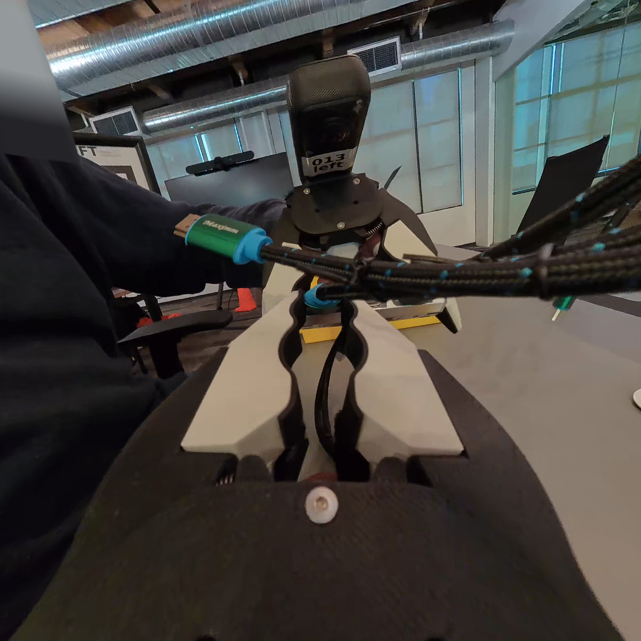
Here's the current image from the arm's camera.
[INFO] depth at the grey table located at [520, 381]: 30.9 centimeters
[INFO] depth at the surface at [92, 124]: 384.4 centimeters
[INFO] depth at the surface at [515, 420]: 25.9 centimeters
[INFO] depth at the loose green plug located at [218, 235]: 10.8 centimeters
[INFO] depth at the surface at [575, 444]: 22.3 centimeters
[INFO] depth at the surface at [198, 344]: 285.6 centimeters
